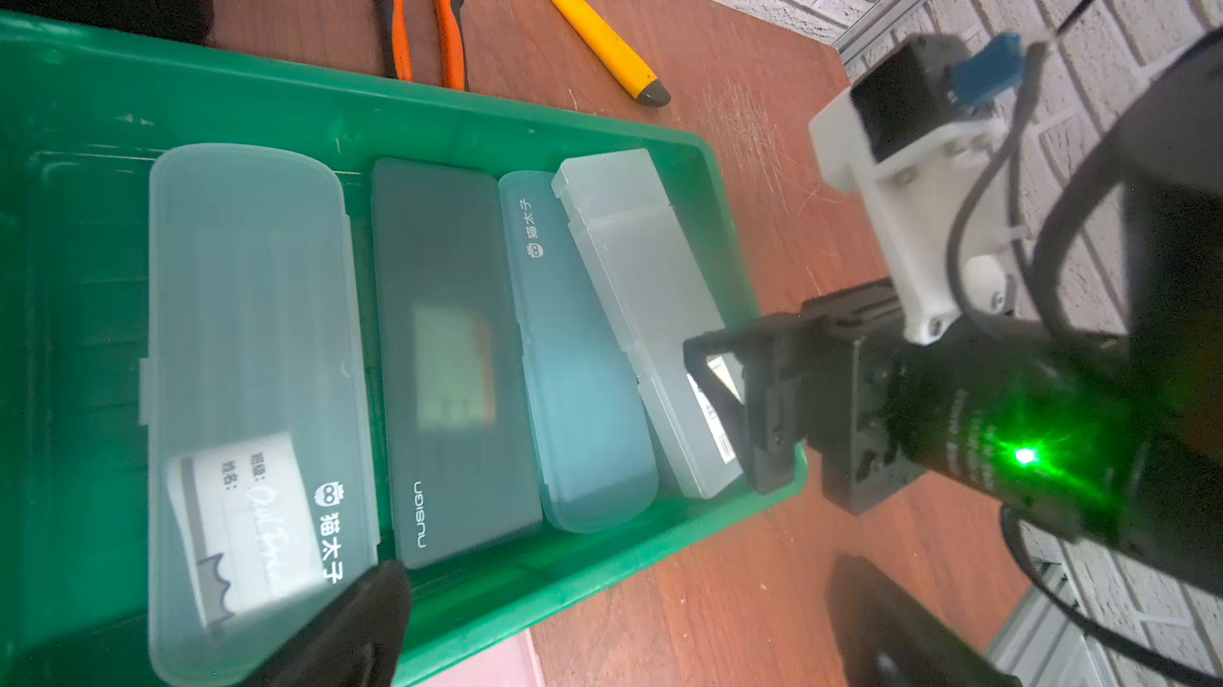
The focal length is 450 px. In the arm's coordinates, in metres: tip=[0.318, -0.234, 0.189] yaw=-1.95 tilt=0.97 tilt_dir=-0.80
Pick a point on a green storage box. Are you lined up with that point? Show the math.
Green storage box: at (98, 96)
Where the gripper would land if lowered vertically: (460, 544)
Offset right in the image ≈ -0.165 m
Offset up in the image ≈ 0.158 m
Image right, in the arm's axes = (cos(yaw), sin(yaw)) = (cos(-1.95), sin(-1.95)) = (-0.370, -0.929)
Image up, in the arm's axes = (-sin(yaw), cos(yaw)) = (0.929, -0.370)
Move = offset right * image right + offset up * image up = -0.165 * (-0.370, -0.929) + 0.158 * (0.929, -0.370) = (0.208, 0.095) m
New position = tip + move = (0.318, -0.234) + (0.208, 0.095) = (0.526, -0.139) m
Distance to move = sqrt(0.208^2 + 0.095^2) = 0.229 m
Lined up (within 0.02 m)? 0.229 >= 0.02, so no
